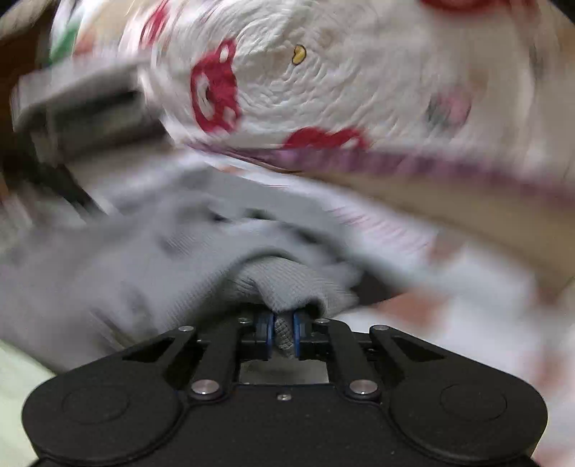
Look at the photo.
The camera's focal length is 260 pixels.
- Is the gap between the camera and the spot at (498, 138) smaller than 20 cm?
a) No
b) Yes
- a
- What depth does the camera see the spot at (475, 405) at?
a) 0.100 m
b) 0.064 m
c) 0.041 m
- c
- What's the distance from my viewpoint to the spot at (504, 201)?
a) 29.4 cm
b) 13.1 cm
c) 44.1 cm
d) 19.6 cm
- a
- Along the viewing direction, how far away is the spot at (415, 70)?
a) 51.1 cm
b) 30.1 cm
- b
